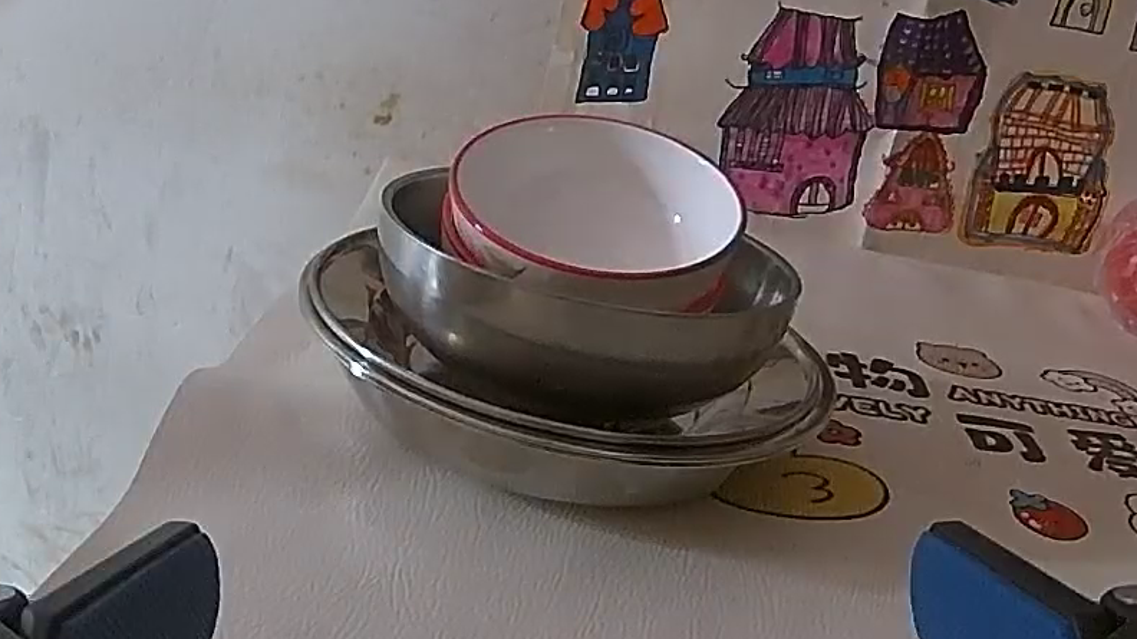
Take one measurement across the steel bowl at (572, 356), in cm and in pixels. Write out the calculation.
Actual span: about 10.9 cm
Edge pixels: (382, 269), (772, 351)
Span in pixels = sqrt((772 - 382)^2 + (351 - 269)^2) = 399 px
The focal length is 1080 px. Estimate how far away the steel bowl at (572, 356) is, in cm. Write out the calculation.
Distance = focal length * actual span / span in pixels = 1080 * 10.9 / 399 = 29.5 cm
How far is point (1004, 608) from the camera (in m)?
0.111
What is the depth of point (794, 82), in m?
0.541
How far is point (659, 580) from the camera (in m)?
0.263
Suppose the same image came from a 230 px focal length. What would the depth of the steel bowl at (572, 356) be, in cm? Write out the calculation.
Distance = focal length * actual span / span in pixels = 230 * 10.9 / 399 = 6.3 cm
